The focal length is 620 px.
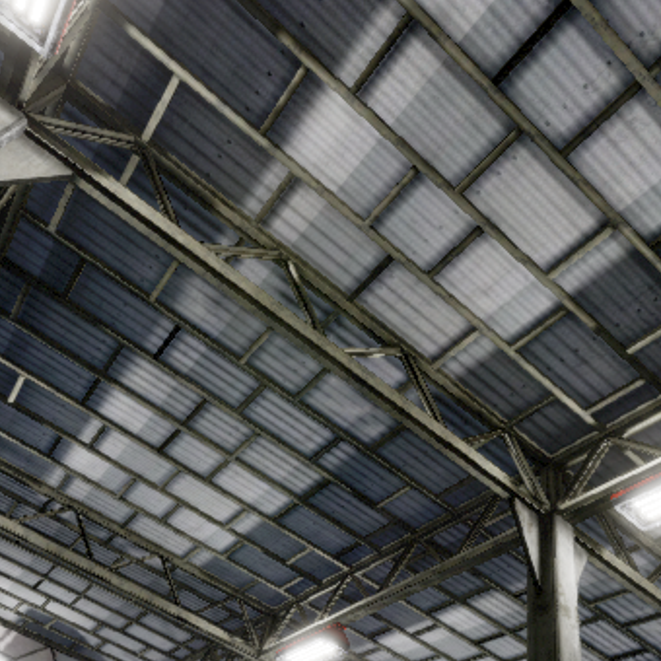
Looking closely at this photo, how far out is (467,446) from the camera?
7524 mm

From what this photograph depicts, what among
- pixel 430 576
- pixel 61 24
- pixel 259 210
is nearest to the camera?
pixel 61 24

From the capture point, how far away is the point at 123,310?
8862 millimetres

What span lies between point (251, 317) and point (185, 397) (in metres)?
2.08

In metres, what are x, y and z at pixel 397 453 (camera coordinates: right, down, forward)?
(1.04, 1.93, 9.32)

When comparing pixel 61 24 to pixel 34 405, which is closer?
pixel 61 24

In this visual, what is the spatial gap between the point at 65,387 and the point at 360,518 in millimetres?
5303

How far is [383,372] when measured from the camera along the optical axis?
8452 millimetres

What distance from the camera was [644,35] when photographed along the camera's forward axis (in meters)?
5.66

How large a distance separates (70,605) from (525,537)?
12.6 meters

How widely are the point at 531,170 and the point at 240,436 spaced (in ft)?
19.3

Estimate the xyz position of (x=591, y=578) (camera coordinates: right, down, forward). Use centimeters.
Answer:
(455, 431, 1006)

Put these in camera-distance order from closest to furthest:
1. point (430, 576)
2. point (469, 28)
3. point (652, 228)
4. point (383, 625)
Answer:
point (469, 28)
point (652, 228)
point (430, 576)
point (383, 625)

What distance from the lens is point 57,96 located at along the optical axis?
6.94m

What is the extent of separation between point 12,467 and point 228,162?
8.01 m

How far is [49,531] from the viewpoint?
515 inches

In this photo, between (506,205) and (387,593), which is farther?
(387,593)

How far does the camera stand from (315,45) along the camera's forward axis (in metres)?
6.35

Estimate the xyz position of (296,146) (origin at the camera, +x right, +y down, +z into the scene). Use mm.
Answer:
(-336, -1864, 6952)

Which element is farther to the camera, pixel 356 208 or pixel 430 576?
pixel 430 576

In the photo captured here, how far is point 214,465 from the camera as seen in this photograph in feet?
34.4

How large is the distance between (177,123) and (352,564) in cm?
815

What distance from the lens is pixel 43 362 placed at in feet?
32.4
